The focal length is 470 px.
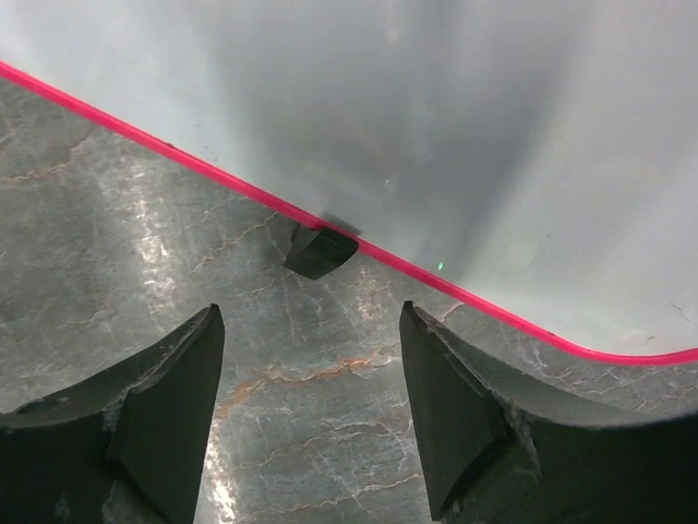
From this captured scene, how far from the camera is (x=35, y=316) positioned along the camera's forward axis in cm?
18.1

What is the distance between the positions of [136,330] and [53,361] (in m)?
0.041

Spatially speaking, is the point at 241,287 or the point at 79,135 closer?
the point at 79,135

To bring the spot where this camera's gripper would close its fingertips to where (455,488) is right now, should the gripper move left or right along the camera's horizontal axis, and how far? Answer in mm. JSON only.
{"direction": "right", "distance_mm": 32}

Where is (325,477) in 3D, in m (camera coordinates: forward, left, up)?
(0.223, 0.011, -0.102)

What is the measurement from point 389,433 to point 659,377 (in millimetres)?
119

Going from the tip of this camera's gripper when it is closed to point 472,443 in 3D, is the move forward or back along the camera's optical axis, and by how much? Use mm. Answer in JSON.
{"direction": "back", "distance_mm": 67}

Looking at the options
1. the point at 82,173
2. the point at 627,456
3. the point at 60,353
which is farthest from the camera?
the point at 60,353

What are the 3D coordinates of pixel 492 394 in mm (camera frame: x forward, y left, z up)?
(82, -24, -23)

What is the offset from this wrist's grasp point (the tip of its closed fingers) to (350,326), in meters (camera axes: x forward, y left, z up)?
(0.043, -0.012, -0.009)

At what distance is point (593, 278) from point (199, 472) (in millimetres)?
117

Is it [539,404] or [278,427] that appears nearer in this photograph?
[539,404]

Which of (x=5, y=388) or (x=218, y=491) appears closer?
(x=5, y=388)

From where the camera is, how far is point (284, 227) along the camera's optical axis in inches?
6.88

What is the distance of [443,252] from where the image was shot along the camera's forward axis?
5.68 inches

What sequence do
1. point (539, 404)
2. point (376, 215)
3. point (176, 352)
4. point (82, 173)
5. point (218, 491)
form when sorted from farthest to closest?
point (218, 491), point (82, 173), point (376, 215), point (176, 352), point (539, 404)

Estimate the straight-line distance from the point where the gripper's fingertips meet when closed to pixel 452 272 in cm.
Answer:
4.6

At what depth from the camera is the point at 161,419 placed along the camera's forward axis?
0.086 metres

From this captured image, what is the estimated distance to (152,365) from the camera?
0.308ft

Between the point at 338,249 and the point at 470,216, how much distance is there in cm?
4.0

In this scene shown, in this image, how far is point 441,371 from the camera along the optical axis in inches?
4.03

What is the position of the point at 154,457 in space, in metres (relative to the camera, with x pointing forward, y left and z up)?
(0.082, 0.035, -0.035)

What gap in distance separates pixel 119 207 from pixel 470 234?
123mm

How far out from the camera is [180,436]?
0.097m

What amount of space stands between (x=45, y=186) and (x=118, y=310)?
0.054 m

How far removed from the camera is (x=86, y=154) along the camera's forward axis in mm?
159

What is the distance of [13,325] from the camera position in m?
0.182
